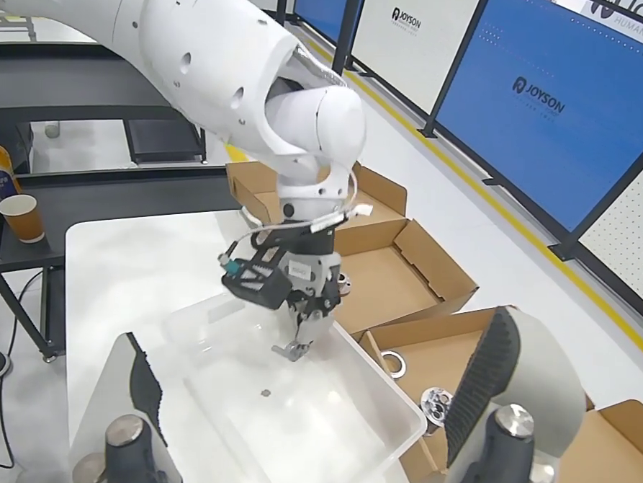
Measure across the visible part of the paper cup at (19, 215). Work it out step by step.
Actual size ≈ 10.8 cm
Edge pixels: (14, 195), (27, 242)
Size in the image = sqrt((27 - 14)^2 + (242 - 195)^2) = 49 px
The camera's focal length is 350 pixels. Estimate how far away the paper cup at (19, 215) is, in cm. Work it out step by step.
Depth = focal length * actual size / size in the image = 350 * 10.8 / 49 = 77.1 cm
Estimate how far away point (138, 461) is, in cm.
7.3
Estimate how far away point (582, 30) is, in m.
1.534
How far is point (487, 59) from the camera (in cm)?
194.8
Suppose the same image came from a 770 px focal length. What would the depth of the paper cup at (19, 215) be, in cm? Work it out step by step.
Depth = focal length * actual size / size in the image = 770 * 10.8 / 49 = 169.7 cm
